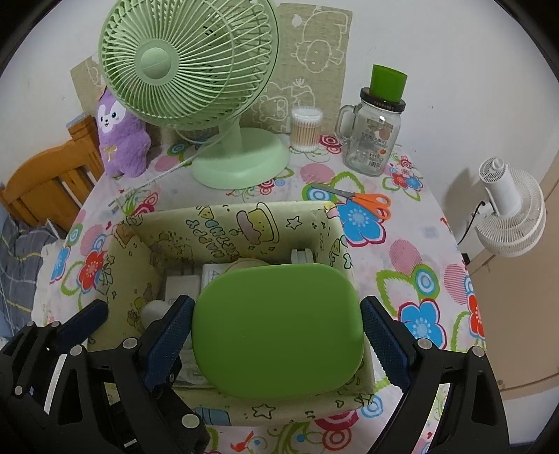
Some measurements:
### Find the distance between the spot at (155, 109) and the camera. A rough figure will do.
0.18 metres.

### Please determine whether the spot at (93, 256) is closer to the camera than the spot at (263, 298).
No.

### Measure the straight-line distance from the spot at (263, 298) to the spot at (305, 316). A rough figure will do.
0.02 metres.

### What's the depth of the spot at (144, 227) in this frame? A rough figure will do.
0.17 metres.

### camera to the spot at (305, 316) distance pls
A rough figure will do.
0.10 metres.

